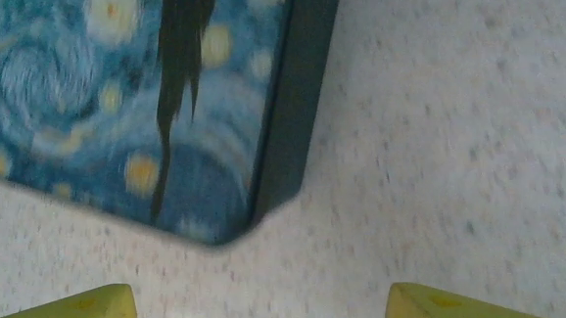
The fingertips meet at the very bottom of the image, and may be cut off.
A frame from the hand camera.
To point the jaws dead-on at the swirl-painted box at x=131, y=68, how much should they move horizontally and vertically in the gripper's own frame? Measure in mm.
Left by 41 mm, up by 44 mm

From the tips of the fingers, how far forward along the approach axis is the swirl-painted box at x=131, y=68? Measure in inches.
Roughly 2.2 in

